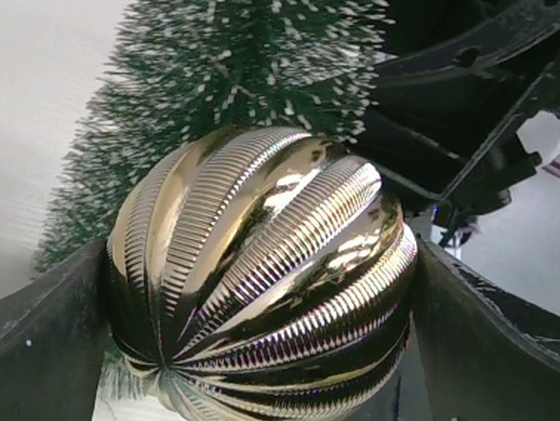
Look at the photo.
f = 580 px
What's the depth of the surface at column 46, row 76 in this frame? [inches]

About 17.9 in.

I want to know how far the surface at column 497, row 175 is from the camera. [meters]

It's roughly 0.478 m from the lens.

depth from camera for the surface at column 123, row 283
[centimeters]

Somewhere near 12.5 cm.

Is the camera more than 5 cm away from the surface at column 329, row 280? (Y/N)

Y

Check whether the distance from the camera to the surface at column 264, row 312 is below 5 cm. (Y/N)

N

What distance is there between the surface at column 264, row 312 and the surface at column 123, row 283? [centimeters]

Roughly 3.2 cm in a straight line.

